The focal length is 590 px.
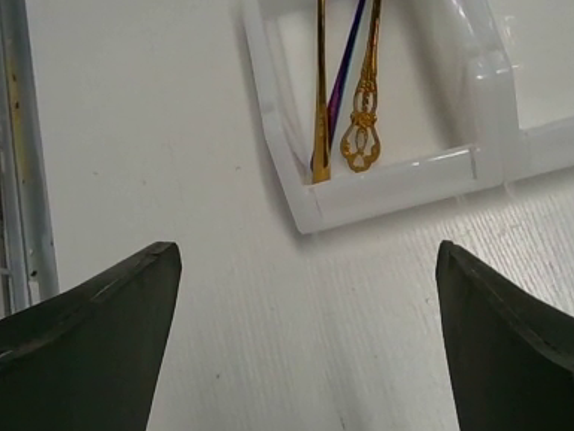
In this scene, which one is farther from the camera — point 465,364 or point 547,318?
point 465,364

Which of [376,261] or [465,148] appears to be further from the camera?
[376,261]

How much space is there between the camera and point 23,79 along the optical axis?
0.454 meters

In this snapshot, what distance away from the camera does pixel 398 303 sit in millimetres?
342

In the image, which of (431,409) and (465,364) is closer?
(465,364)

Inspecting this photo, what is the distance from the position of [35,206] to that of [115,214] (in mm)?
63

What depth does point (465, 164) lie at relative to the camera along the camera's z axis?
31.7 centimetres

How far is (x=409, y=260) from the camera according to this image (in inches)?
13.71

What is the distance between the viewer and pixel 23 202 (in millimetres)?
421

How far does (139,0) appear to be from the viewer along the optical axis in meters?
0.449

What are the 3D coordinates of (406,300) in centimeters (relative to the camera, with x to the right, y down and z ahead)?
(7.1, 5.0, 34.2)

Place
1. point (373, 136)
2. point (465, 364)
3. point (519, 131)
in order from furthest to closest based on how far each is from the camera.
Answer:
point (373, 136) → point (519, 131) → point (465, 364)

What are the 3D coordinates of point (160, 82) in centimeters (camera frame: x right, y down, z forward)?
(-9.0, -9.5, 42.3)

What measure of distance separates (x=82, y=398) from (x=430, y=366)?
0.264 m

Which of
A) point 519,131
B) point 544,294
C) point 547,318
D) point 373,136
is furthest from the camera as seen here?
point 373,136

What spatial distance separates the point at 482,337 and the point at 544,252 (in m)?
0.252

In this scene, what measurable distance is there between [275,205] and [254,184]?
0.021 meters

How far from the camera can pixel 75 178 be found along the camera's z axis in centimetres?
41.5

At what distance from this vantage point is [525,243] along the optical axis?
0.336 m

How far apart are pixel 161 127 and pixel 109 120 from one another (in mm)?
41

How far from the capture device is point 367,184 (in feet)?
1.059

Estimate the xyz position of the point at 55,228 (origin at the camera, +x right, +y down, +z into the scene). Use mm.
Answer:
(-155, 9, 407)

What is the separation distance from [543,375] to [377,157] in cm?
29.2
